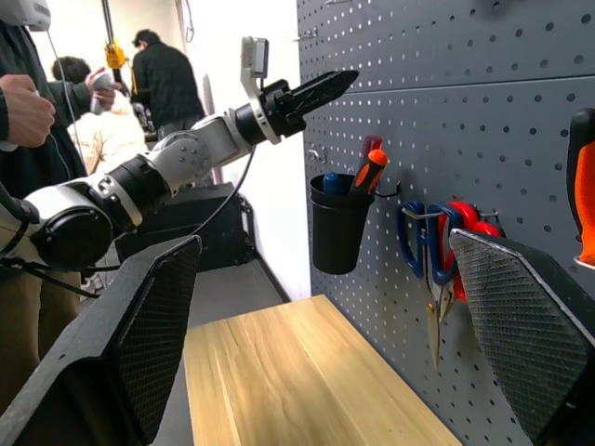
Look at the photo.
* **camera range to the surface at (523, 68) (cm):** 27
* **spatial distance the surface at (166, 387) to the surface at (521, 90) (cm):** 31
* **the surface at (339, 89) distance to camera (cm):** 42
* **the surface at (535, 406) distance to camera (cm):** 7
